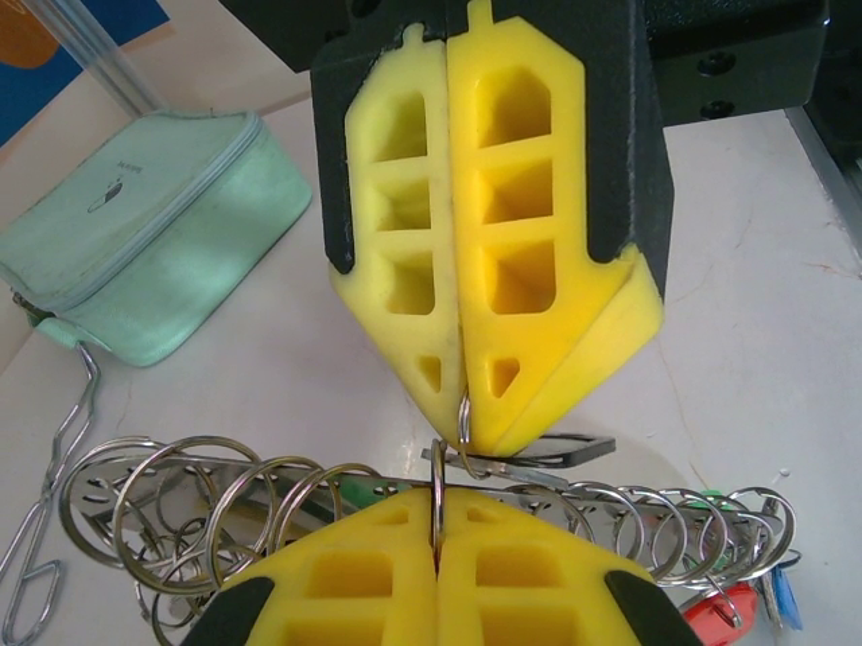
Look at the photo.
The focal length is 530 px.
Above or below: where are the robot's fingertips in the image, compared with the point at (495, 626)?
above
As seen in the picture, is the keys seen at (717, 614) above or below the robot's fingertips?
below
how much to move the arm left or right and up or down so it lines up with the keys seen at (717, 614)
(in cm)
8.8 to the right; 8.2 down
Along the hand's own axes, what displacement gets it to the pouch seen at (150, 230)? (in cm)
20.7 to the left; 3.3 down; 30.1 forward
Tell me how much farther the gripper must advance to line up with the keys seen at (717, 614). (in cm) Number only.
4.0
